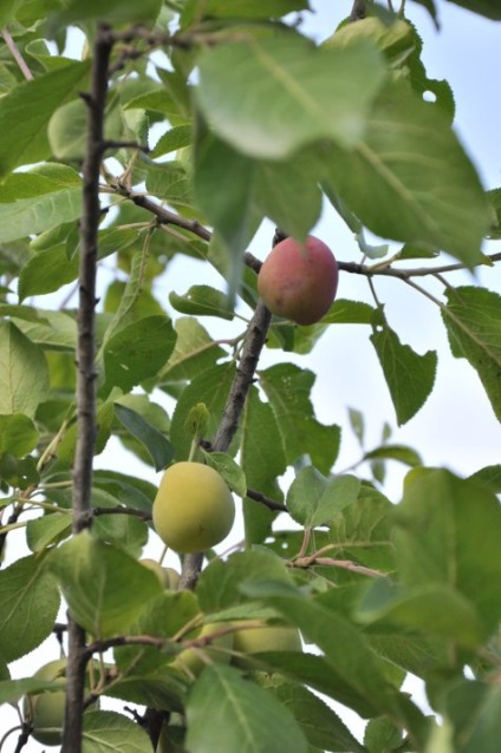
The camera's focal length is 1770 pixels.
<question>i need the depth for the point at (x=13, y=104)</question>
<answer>73.2 cm</answer>
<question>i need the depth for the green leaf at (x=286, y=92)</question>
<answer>58.9 cm</answer>
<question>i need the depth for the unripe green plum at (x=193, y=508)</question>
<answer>81.8 cm</answer>
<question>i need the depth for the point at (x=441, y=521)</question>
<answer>63.8 cm</answer>
